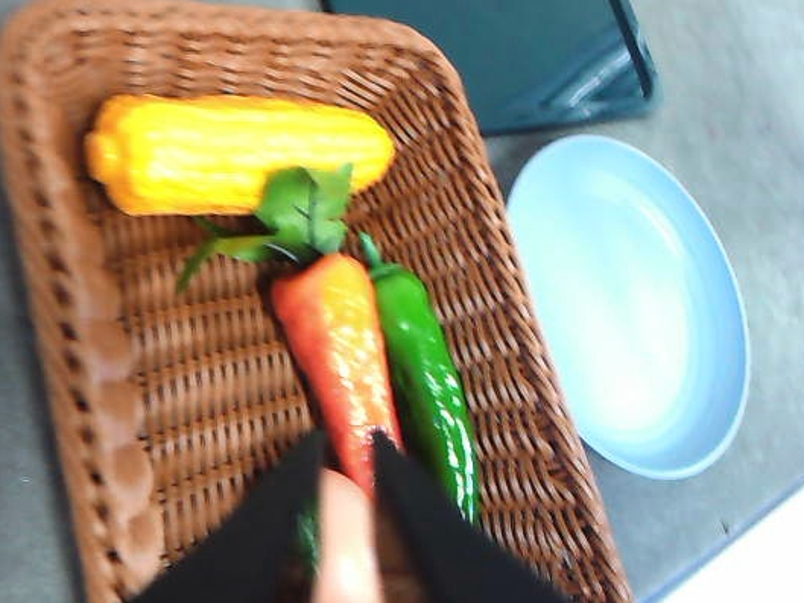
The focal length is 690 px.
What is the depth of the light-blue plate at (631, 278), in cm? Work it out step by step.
True size ≈ 20.8 cm
Edges: (581, 135), (696, 473)
Size in the image = √((696 - 581)² + (473 - 135)²) = 357 px
Depth = focal length · true size / size in the image = 690 · 20.8 / 357 = 40.2 cm
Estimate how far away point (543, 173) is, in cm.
42.1
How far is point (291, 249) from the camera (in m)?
0.283
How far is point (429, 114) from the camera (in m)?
0.323
